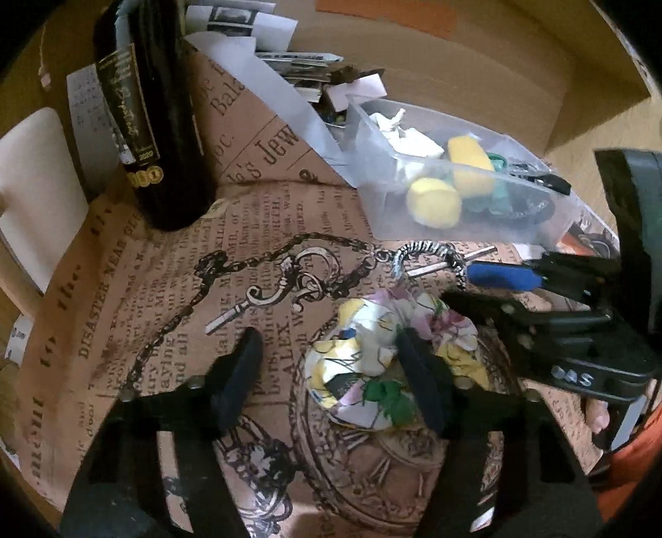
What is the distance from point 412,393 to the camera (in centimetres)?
8.9

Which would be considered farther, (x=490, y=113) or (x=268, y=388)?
(x=490, y=113)

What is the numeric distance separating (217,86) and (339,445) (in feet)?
0.816

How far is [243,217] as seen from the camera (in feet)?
0.635

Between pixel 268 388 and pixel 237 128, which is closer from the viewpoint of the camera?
pixel 268 388

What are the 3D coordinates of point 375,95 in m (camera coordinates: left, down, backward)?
(-0.055, -0.213, -0.260)

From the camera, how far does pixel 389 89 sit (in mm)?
312

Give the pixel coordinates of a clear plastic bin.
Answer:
(380,215)

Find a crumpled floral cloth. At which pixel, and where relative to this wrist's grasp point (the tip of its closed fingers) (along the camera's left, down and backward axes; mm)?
(372,351), offset (-18, 1, 27)

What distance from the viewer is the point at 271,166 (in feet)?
0.658

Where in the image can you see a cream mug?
(37,186)

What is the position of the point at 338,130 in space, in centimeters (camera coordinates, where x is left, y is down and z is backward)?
(-0.9, -16.1, -26.8)

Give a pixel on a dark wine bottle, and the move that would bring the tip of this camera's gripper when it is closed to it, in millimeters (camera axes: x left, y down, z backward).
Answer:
[157,124], offset (121, -135, 5)

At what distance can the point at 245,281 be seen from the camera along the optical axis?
0.489ft

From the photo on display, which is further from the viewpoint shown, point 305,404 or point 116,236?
point 116,236

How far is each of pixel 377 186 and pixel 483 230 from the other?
0.106 metres

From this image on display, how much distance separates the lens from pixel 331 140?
0.256 meters

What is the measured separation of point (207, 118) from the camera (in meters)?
0.174

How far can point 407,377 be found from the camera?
0.316ft

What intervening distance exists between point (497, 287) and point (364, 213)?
12.3 cm

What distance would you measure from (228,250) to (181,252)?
0.124ft
